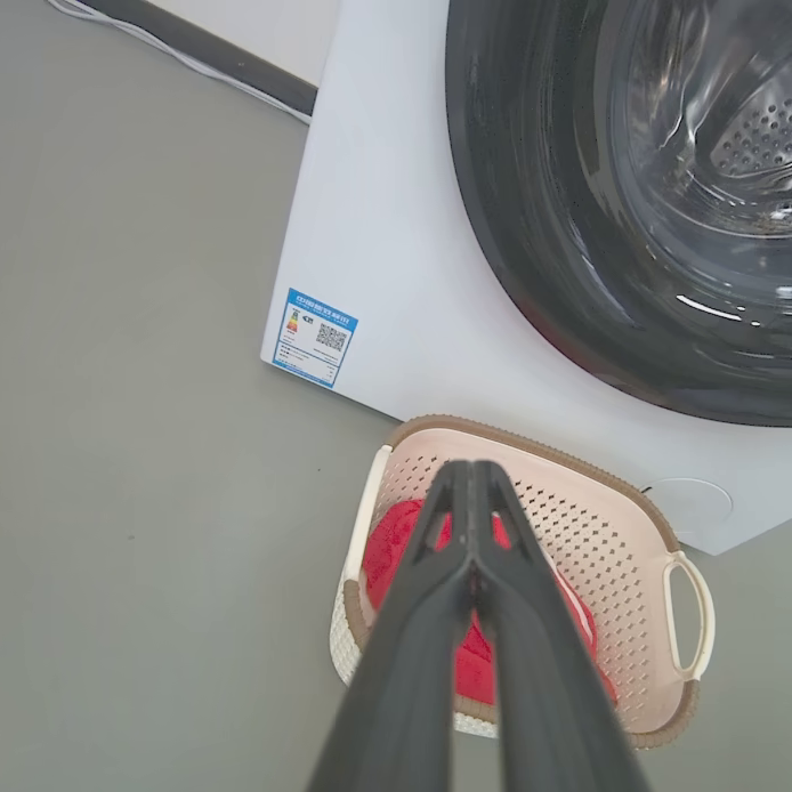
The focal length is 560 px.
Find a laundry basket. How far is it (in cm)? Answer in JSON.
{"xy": [600, 526], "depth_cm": 55.4}
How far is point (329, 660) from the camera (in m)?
0.469
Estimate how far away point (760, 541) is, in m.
0.759
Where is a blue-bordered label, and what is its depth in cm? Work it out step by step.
Location: (316, 326)
Edge pixels: (280, 326), (346, 352)
Span in pixels = sqrt((346 - 280)^2 + (352 - 326)^2) = 71 px
Real span ≈ 7.1 cm
Depth = focal length * real span / span in pixels = 560 * 7.1 / 71 = 56.0 cm
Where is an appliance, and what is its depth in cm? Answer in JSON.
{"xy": [706, 237], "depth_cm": 42.1}
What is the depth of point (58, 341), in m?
0.537
